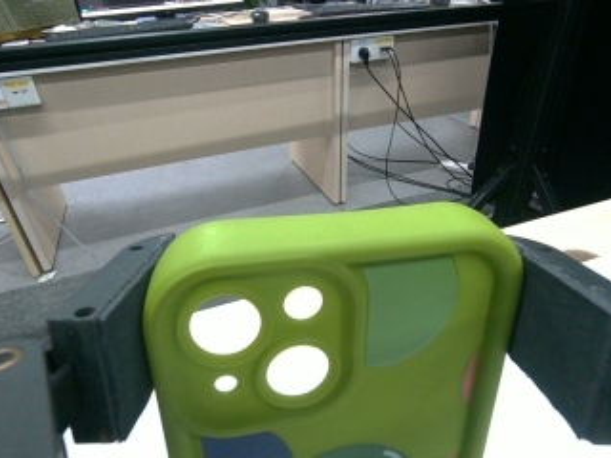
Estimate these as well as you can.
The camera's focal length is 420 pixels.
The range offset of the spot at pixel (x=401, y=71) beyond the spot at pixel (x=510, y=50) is 1.3 ft.
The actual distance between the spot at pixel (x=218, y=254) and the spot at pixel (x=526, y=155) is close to 4.9 ft.
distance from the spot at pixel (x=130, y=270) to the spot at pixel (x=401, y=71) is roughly 5.5 ft
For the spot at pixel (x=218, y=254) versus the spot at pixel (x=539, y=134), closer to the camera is the spot at pixel (x=218, y=254).
